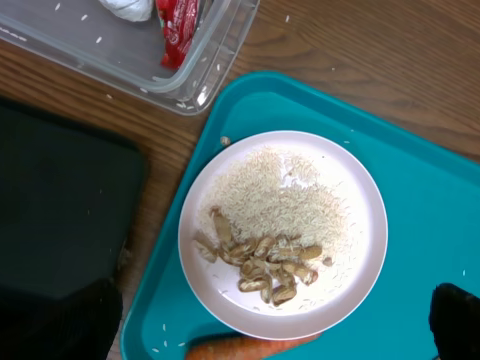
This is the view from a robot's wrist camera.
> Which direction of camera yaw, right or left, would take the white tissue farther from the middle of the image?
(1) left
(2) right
(2) right
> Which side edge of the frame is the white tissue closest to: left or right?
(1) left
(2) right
(1) left
